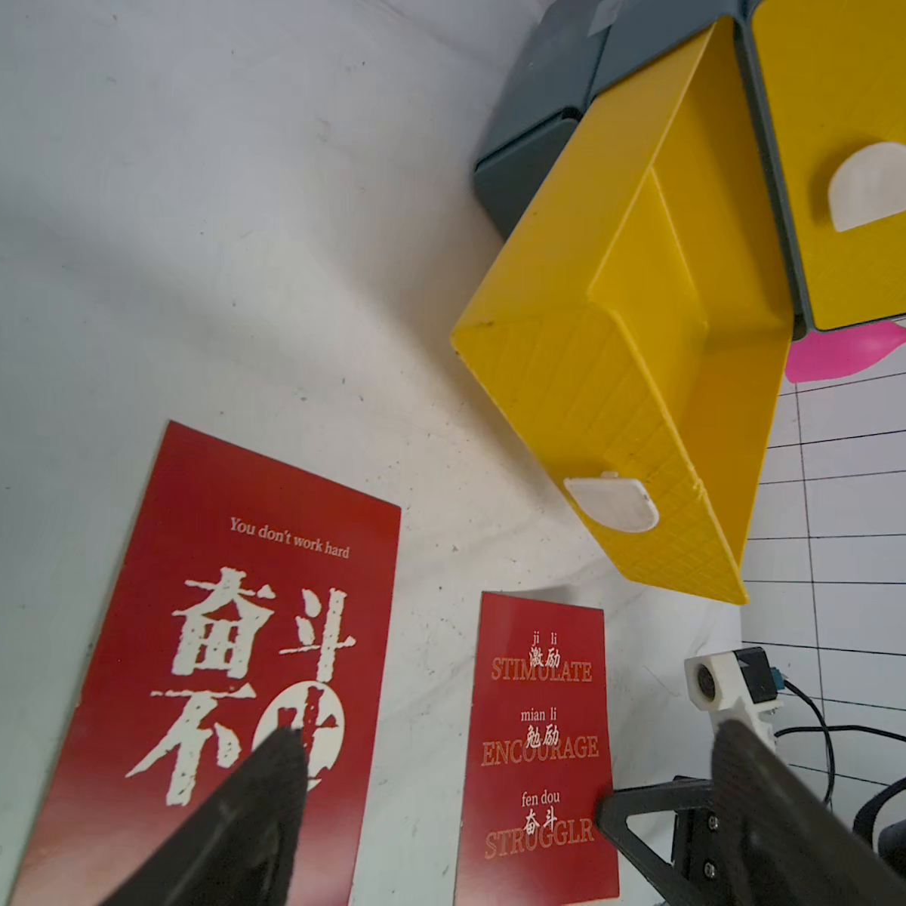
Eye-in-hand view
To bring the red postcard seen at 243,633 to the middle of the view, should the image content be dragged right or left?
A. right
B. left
A. right
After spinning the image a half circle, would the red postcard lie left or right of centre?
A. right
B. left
A. right
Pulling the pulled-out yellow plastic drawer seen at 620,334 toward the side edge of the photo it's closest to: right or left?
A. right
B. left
A. right
